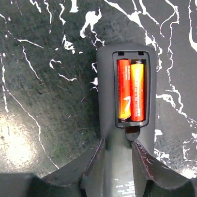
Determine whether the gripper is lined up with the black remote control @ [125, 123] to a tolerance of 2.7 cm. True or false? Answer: true
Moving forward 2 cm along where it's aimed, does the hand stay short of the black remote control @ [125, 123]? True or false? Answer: false
